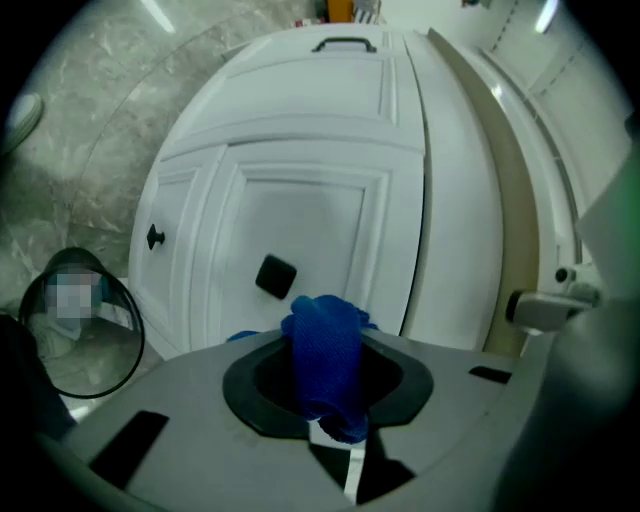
**Ranking the spot at (250, 324) and the spot at (297, 369) by distance from the camera, which comes out farther?**
The spot at (250, 324).

**camera to the spot at (223, 279) distance pls**
14.1 cm.

**When you look at this picture and think about how far things are from the camera, which would you say is nearer, the spot at (451, 329) or the spot at (344, 115)?**
The spot at (451, 329).

**Along the viewing direction, how far away is the spot at (313, 274)?**
12.8 cm.

**How far into the scene is the spot at (422, 135), counting from the camera?**
11.5 cm.

